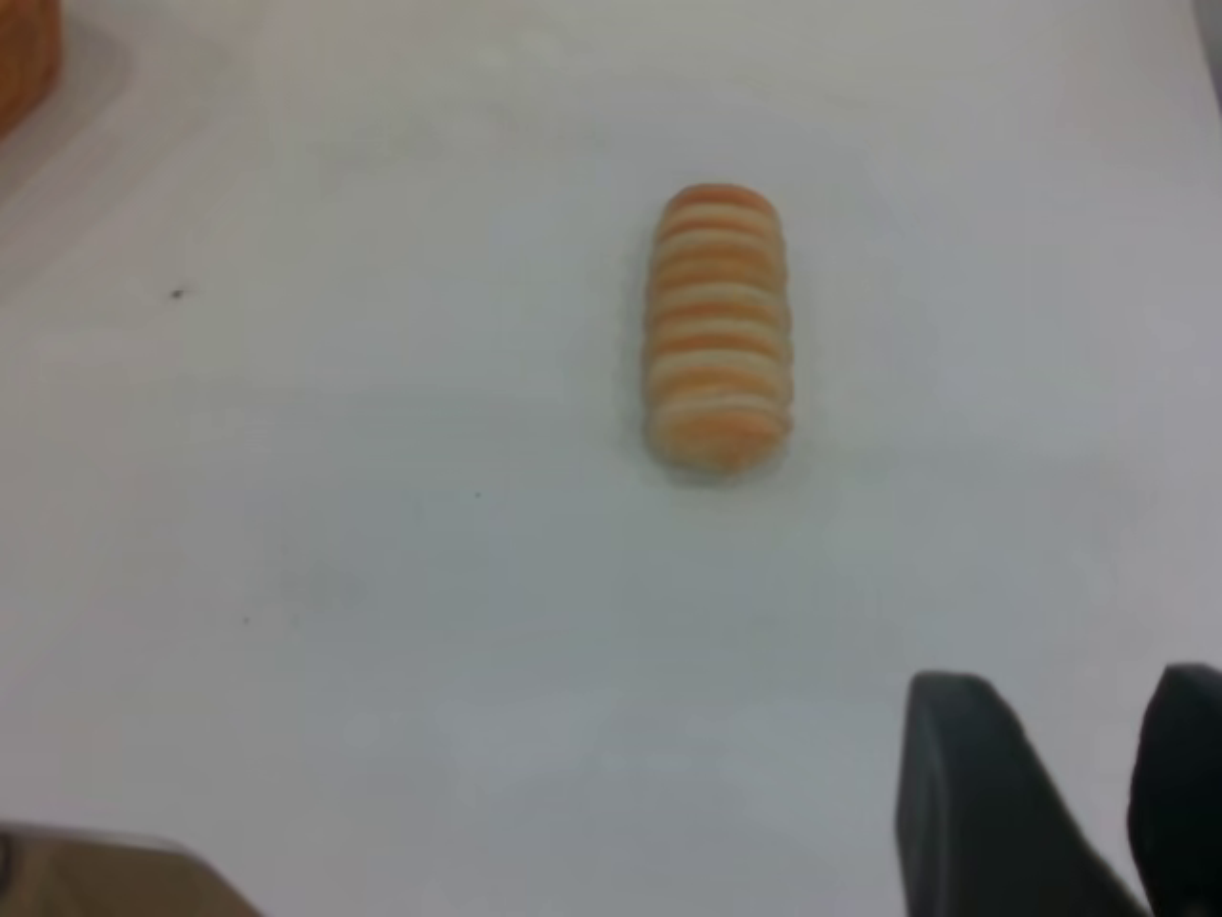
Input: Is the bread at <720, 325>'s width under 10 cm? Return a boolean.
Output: True
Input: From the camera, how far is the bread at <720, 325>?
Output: Close to 18.9 in.
